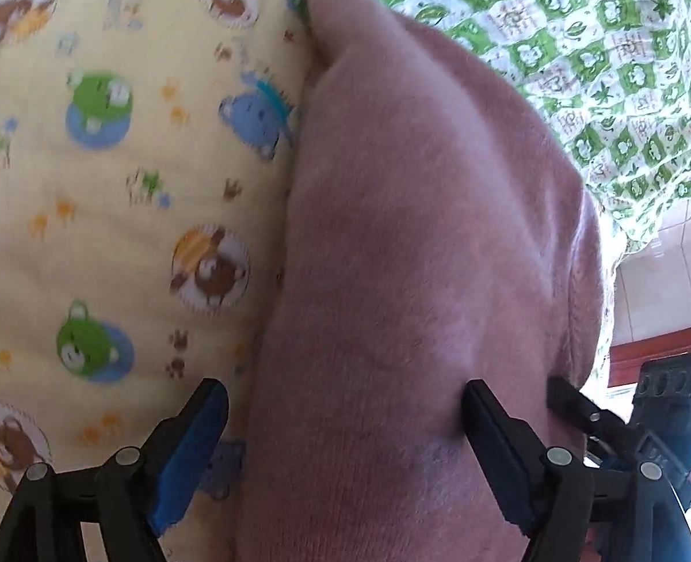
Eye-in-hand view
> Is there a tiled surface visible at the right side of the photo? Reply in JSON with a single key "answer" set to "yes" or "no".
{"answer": "yes"}
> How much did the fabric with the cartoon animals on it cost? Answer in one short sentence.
I can't tell its price from the photo.
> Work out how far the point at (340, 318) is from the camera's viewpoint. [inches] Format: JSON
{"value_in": 4.3}
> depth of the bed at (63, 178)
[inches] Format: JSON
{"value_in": 3.2}
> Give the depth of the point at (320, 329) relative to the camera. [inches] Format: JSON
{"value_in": 4.3}
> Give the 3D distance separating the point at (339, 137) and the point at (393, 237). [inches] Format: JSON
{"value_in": 1.7}
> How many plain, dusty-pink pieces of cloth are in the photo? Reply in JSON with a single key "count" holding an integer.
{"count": 1}
